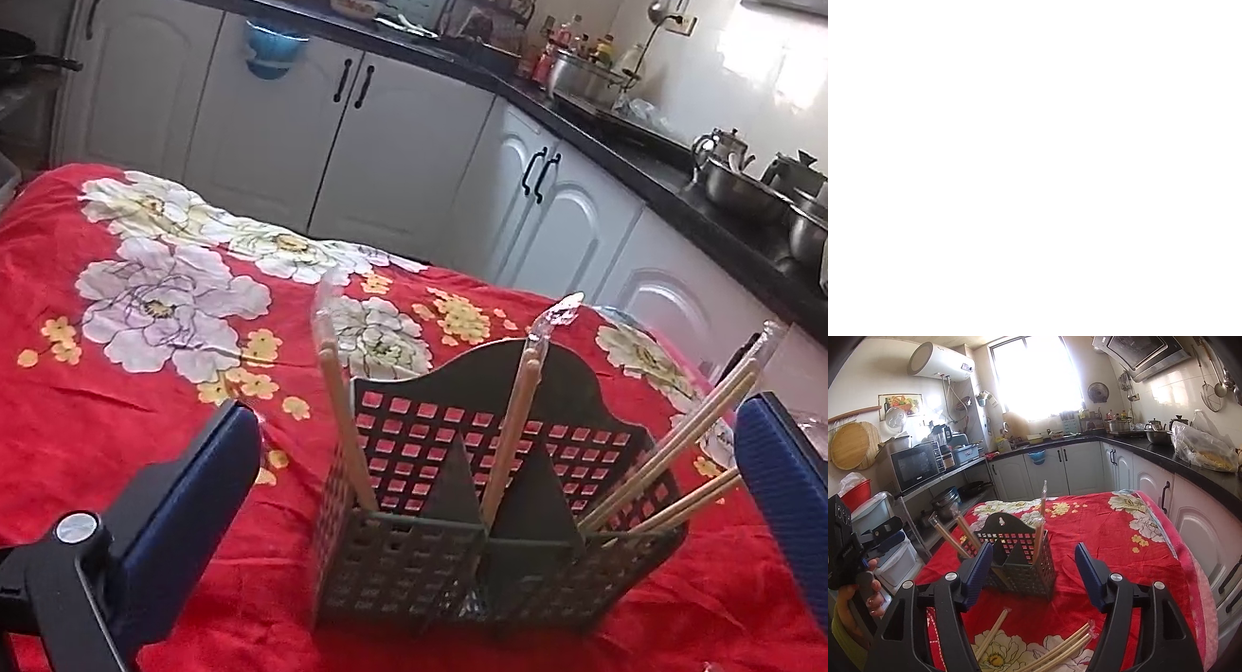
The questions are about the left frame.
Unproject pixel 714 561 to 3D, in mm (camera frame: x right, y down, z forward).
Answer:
(221, 182, 382)

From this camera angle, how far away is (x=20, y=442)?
0.957ft

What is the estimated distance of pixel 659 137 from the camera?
4.081ft

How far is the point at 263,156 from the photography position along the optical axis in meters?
1.584

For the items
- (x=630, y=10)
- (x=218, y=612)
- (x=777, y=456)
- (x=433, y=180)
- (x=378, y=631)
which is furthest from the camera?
(x=630, y=10)

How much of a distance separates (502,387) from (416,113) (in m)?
1.454

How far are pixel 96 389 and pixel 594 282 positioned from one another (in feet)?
2.994

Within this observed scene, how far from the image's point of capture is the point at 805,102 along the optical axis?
1.146 metres

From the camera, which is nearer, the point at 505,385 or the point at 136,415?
the point at 505,385

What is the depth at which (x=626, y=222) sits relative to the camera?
99.0 cm

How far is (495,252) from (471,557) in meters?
1.275

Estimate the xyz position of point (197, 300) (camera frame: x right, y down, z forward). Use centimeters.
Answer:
(-18.1, -2.6, 46.4)

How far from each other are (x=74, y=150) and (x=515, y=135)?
1.275 metres

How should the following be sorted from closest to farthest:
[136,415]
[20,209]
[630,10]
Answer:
[136,415], [20,209], [630,10]

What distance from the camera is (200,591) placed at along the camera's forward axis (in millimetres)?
271

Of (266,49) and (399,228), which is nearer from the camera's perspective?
(266,49)

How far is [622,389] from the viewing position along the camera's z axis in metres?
0.586

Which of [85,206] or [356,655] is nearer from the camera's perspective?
[356,655]

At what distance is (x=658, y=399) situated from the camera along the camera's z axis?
0.593 meters

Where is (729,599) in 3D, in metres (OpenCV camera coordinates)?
(0.221, 0.204, 0.354)

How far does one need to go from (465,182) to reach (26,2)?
144.3 centimetres

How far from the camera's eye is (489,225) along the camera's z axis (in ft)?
5.049

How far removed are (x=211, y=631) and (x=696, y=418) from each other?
0.274 m
